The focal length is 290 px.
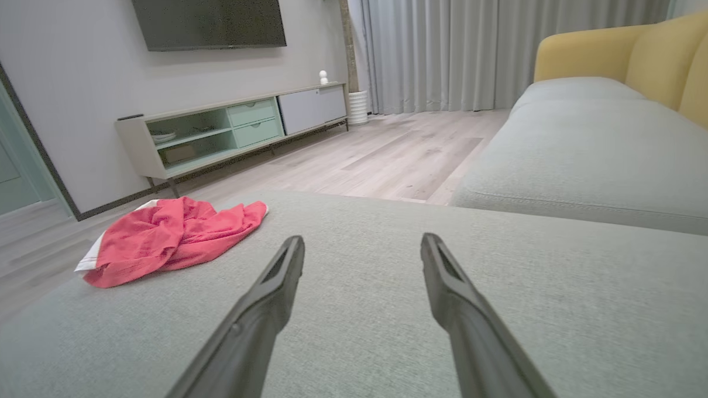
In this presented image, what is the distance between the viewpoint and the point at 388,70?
148.99 inches

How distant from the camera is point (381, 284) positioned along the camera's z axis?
27.2 centimetres

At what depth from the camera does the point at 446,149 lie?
2051mm

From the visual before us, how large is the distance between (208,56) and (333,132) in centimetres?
134.1

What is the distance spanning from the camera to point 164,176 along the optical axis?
175.2cm

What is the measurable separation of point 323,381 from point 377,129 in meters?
3.007

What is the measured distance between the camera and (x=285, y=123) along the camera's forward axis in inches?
96.24

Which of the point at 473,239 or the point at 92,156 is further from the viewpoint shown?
the point at 92,156

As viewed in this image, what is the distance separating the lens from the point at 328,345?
219 millimetres

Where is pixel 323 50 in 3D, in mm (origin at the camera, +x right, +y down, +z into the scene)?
(-332, -1608, 3249)

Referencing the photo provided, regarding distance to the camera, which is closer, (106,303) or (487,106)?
(106,303)

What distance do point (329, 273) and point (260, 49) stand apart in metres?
2.787

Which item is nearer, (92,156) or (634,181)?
(634,181)

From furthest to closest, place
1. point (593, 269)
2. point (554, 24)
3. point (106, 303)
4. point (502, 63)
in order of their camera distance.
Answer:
1. point (502, 63)
2. point (554, 24)
3. point (106, 303)
4. point (593, 269)

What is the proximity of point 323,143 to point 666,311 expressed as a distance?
2.721m

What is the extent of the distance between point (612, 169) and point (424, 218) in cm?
39.3

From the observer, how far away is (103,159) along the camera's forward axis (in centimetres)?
177.8

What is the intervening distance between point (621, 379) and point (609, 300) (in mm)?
74

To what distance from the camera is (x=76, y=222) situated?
1732 millimetres

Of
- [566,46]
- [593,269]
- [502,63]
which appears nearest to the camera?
[593,269]

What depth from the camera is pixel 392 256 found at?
1.023 ft

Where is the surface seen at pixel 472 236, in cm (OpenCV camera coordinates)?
(13.7, 4.4, 32.9)

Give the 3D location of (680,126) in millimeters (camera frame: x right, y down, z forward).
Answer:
(850, -192, 710)
